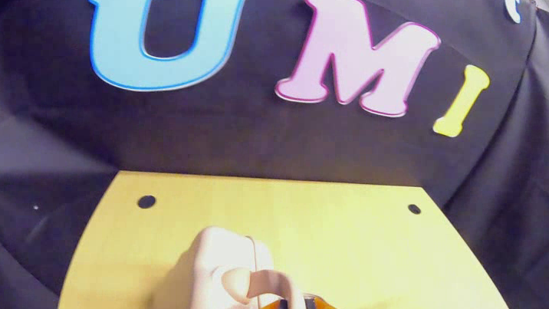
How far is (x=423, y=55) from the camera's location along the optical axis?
0.482 meters

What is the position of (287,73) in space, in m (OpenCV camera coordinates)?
(0.024, -0.203, 0.510)

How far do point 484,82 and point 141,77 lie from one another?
3.083 feet

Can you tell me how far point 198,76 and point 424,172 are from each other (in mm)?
815

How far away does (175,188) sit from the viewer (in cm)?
66.2

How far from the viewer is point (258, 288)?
15.7 cm

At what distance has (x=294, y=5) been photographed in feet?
1.318

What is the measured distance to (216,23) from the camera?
0.406 m

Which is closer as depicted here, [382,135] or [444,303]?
[444,303]

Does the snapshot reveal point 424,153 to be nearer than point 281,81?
No

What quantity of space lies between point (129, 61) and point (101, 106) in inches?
6.58

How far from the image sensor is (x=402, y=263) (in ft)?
1.744

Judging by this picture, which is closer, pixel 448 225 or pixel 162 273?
pixel 162 273

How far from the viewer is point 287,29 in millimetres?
439

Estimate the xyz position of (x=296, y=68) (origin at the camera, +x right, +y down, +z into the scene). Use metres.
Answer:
(0.043, -0.214, 0.504)

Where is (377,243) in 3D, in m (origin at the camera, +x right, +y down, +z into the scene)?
(0.284, 0.274, 0.591)

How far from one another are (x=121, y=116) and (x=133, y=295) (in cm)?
46.0

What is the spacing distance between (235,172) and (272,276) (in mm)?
555

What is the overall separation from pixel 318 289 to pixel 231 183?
1.373ft

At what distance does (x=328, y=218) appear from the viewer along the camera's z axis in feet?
2.154

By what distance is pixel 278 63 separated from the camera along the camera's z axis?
49.2cm
